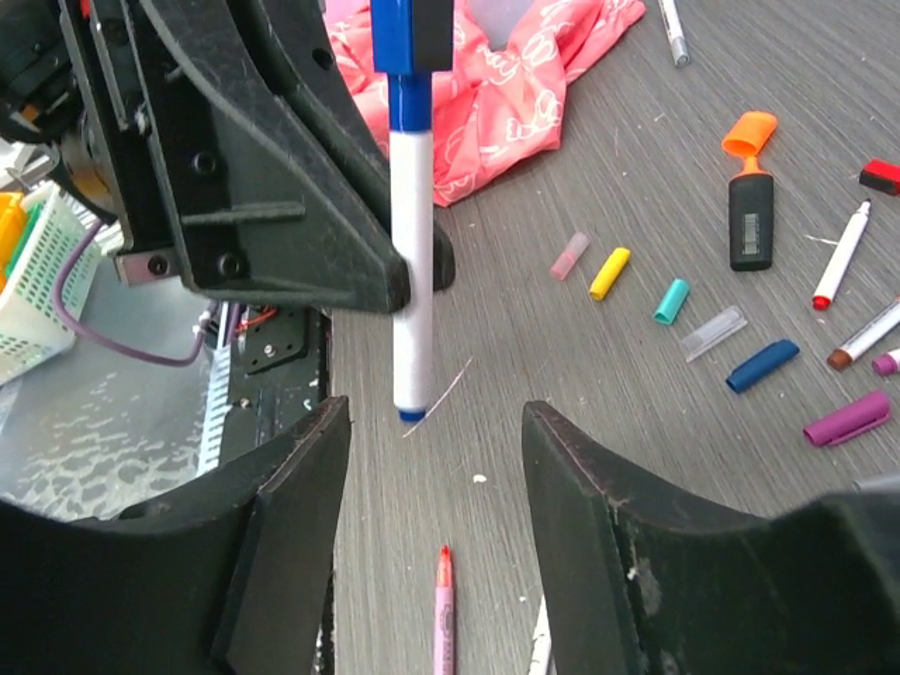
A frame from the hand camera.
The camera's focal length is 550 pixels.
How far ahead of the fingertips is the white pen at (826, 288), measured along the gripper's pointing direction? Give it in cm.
15.2 cm

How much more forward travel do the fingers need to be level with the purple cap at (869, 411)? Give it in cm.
7.2 cm

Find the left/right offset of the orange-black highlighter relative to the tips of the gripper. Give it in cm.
21.3 cm right

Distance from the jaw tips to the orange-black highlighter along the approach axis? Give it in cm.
23.9 cm

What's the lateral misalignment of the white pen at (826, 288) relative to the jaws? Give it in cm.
23.1 cm right

